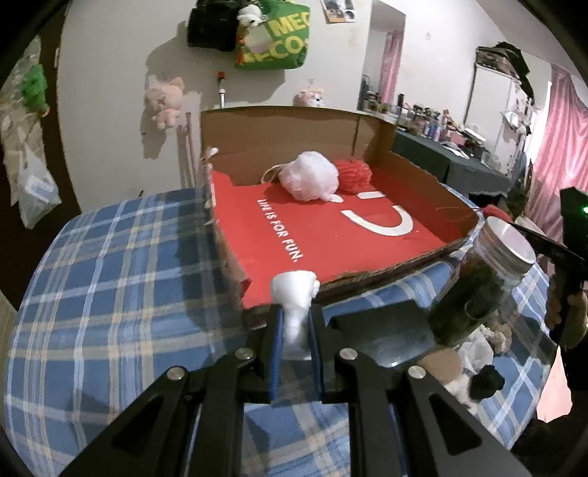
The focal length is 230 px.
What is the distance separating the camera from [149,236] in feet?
0.840

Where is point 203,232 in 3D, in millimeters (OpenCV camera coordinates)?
(-116, -28, 270)

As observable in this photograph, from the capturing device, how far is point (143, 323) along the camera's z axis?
16.7cm

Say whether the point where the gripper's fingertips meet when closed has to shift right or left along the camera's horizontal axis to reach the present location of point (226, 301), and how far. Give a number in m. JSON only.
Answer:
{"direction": "left", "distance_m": 0.063}

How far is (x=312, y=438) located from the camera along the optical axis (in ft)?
0.389

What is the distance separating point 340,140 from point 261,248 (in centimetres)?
27.4

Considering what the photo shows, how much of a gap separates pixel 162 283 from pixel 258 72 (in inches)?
44.84

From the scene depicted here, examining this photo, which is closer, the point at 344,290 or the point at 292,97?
the point at 344,290

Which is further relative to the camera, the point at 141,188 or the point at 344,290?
the point at 141,188

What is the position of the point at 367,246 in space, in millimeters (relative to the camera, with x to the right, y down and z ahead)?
(92, -11, 277)

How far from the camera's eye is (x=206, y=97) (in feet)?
2.769

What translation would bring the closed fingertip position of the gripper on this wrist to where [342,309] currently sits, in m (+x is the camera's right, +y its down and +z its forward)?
(0.045, 0.016, 0.071)

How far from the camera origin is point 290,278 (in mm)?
125

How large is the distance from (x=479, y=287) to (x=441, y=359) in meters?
0.070

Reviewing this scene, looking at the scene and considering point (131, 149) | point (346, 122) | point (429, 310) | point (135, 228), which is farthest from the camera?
point (131, 149)

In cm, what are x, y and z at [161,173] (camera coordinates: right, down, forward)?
(-72.3, -44.4, 101.7)

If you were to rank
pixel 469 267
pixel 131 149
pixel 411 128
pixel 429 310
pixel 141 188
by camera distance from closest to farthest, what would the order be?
pixel 469 267, pixel 429 310, pixel 131 149, pixel 141 188, pixel 411 128

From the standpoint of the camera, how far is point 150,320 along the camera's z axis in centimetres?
17.1

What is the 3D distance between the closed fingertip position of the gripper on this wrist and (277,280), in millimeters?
23

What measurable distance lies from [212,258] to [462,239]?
1.104 ft

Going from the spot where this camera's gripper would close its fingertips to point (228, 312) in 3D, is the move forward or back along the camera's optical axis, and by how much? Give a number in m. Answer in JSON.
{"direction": "forward", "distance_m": 0.061}

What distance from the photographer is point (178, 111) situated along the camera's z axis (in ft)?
2.570

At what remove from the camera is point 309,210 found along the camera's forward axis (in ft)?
1.065

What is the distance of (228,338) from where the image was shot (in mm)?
173

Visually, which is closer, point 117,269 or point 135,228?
point 117,269

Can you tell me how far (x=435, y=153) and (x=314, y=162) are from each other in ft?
2.954

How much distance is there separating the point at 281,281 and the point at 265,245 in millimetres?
138
